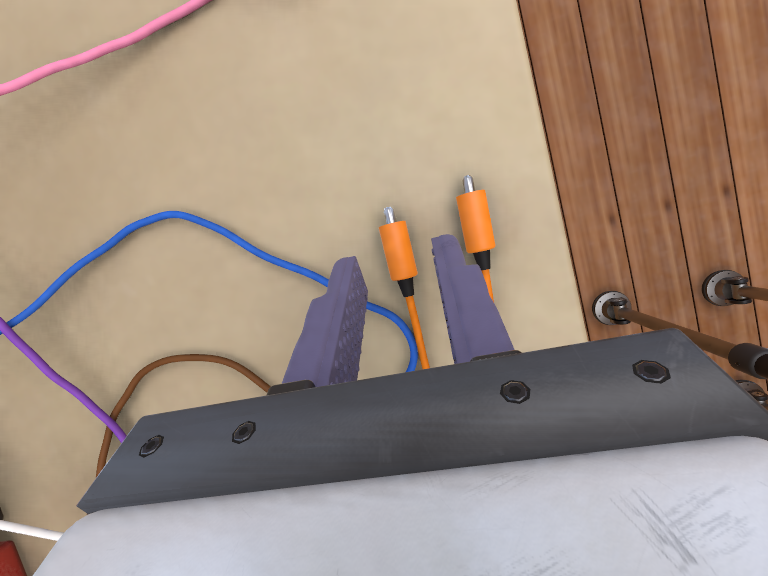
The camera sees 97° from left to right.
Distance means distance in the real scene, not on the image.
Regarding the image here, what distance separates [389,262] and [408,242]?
0.048 ft

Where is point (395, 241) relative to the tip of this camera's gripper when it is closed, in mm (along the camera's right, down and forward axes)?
(0, -14, 25)

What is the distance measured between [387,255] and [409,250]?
0.012m

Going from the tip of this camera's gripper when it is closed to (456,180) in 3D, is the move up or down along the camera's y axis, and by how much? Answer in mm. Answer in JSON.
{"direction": "up", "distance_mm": 48}

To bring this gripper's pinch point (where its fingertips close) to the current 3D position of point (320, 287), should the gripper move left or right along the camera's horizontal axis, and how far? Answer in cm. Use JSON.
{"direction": "left", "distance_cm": 4.4}

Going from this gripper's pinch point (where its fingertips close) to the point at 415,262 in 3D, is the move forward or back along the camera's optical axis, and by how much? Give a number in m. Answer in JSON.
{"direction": "forward", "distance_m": 0.040}

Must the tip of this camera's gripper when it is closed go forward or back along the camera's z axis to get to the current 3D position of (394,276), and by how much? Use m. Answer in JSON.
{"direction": "forward", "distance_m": 0.029}

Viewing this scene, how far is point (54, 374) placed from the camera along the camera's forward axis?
21.3 centimetres

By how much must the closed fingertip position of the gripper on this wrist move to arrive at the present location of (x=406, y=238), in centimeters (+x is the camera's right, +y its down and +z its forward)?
(0.6, -1.6, 2.7)

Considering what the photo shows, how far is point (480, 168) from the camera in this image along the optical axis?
0.593 feet

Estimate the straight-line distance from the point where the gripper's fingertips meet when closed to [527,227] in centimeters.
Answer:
7.9

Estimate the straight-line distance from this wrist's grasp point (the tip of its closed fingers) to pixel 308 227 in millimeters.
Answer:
72

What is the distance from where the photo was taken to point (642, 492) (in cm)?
4.0

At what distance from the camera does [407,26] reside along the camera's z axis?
17.7cm

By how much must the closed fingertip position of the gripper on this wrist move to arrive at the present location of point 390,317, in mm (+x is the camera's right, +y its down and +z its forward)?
(-3, 27, 41)

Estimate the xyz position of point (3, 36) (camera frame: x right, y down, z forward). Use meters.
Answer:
(-0.234, -0.155, 0.209)

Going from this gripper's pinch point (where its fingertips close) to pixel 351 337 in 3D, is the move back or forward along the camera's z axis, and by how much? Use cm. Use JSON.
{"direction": "back", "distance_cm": 3.5}

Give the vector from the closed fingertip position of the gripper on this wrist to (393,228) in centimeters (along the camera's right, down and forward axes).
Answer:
(-0.1, -2.1, 2.4)

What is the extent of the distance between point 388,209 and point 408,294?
4.7 centimetres

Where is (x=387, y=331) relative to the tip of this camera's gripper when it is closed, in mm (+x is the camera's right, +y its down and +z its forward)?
(-4, 35, 47)
